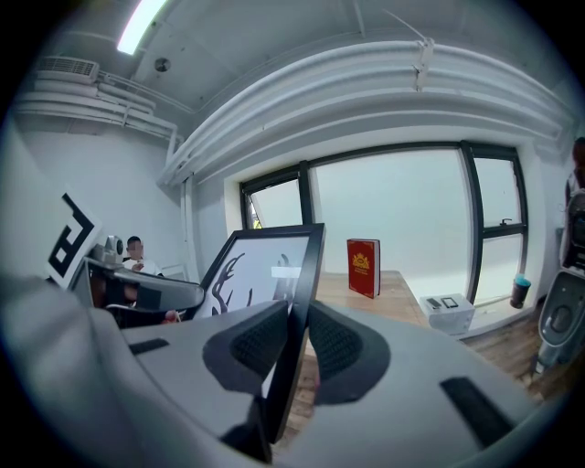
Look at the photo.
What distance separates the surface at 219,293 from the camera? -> Looks like 13.6 cm.
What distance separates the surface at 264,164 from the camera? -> Looks like 130.0 cm.
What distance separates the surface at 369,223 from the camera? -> Looks like 118.4 cm.
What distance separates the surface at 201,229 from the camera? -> Looks like 174.4 cm.
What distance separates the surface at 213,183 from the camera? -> Looks like 157.8 cm.
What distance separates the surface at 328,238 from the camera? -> Looks like 136.4 cm.
